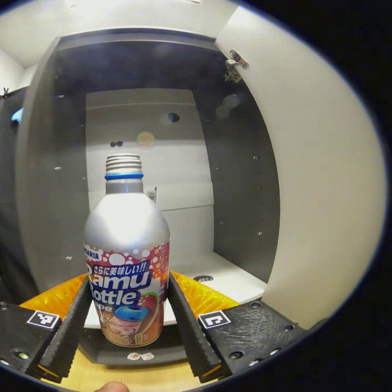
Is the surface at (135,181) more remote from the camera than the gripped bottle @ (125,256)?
yes
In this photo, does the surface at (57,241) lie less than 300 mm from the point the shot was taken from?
yes
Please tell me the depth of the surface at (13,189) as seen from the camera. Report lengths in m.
0.400 m
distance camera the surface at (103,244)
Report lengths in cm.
7.9 cm
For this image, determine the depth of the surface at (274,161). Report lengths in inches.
10.9 in
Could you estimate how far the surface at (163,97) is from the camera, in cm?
46.8 cm
